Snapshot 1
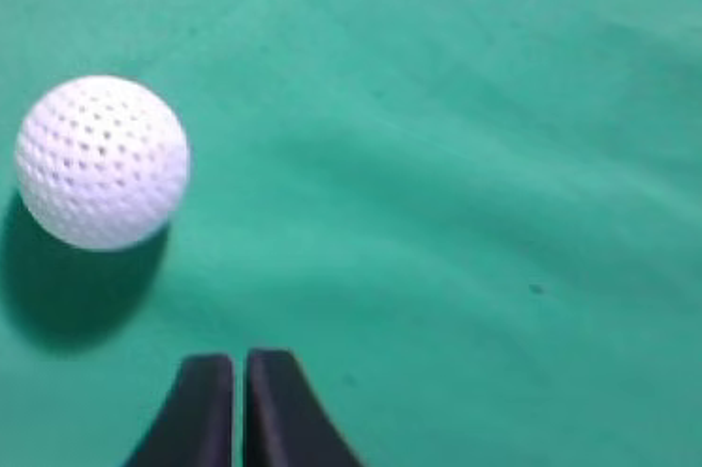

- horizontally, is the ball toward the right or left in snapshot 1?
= left
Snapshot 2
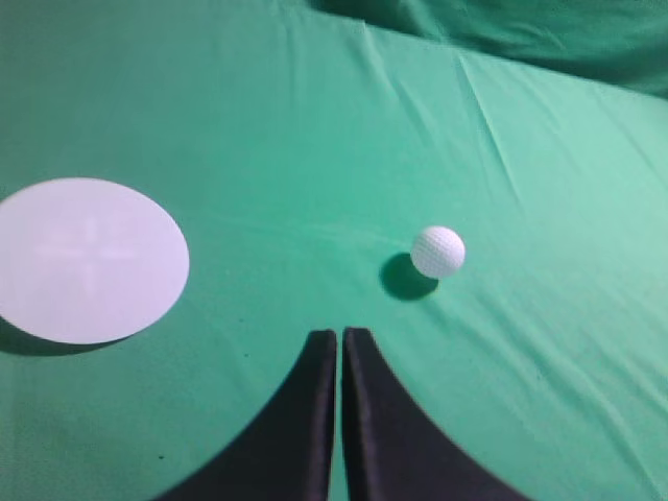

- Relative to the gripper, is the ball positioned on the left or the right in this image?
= right
